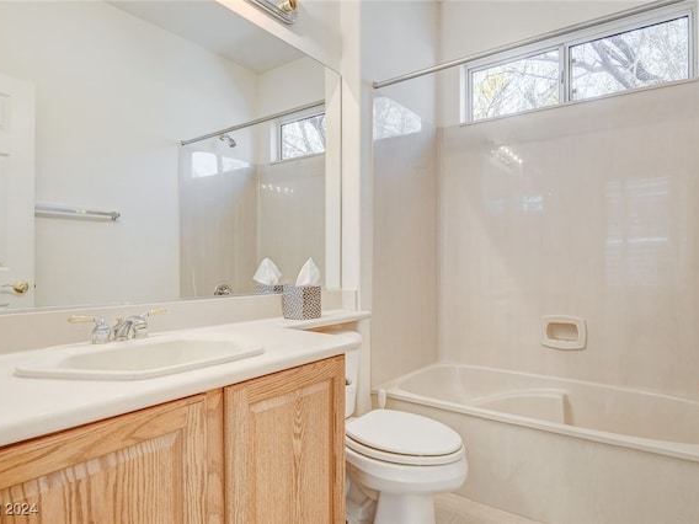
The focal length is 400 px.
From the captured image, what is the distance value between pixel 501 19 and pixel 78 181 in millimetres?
2565

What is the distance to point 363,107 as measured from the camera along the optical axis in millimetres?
2050

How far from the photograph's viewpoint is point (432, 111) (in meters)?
2.69

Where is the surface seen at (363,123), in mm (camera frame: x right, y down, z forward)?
(75, -709, 2048)

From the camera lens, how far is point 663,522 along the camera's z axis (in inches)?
56.0

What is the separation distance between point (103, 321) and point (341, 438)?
2.35ft

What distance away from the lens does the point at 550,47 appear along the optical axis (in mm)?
2403

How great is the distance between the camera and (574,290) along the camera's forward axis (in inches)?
89.7

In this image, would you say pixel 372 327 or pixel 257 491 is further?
pixel 372 327

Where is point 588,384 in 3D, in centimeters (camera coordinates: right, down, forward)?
(134, 69, 220)

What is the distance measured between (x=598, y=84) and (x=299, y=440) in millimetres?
2493

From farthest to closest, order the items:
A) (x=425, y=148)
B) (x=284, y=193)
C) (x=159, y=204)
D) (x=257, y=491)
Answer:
(x=425, y=148)
(x=284, y=193)
(x=159, y=204)
(x=257, y=491)

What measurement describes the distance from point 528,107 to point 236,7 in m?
1.83

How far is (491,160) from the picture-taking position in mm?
2558

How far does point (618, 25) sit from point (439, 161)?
1222 millimetres

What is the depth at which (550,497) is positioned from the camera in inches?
65.1

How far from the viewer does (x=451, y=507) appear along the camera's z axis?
1.82 meters

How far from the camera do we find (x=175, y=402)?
0.76 metres

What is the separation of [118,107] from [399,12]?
5.79 ft

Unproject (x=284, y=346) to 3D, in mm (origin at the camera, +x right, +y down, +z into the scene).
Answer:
(-172, 226, 1080)

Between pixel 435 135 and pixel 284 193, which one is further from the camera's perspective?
pixel 435 135

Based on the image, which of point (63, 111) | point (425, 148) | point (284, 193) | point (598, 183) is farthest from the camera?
point (425, 148)

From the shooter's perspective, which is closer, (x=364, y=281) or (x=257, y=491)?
(x=257, y=491)
